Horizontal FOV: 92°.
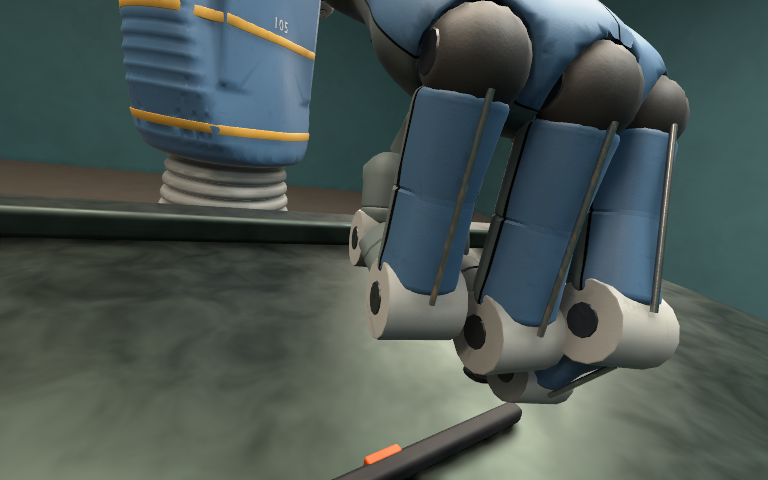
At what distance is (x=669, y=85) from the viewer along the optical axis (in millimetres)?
118

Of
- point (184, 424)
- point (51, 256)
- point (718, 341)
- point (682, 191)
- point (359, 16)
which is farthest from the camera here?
point (682, 191)

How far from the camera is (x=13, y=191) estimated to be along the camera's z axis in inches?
128.05

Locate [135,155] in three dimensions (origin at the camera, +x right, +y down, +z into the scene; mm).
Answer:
(-3202, -1089, 4791)

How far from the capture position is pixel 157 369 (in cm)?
27.1

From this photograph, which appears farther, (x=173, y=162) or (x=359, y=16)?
(x=173, y=162)

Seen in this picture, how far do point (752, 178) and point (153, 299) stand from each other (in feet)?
14.03

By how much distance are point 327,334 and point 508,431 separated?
173 millimetres

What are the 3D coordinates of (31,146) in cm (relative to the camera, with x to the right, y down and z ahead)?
(-412.7, -109.5, 435.4)

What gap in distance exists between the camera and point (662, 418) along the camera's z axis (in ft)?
1.03

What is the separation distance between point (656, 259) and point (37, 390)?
33.9 cm

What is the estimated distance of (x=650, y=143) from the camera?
0.12 metres

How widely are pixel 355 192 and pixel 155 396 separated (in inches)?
231.64

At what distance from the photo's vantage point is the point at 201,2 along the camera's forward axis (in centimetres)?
74.5

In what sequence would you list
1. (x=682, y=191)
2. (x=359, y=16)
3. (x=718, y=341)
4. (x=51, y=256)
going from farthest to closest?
(x=682, y=191) → (x=718, y=341) → (x=51, y=256) → (x=359, y=16)

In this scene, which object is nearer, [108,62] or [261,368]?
[261,368]

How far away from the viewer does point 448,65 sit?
3.52 inches

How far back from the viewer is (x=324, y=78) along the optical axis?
17.759ft

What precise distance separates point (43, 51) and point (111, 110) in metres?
0.80

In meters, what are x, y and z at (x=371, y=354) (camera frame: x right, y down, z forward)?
(-0.011, 0.103, 0.334)

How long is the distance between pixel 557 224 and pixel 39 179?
16.712 ft

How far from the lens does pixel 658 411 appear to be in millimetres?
323
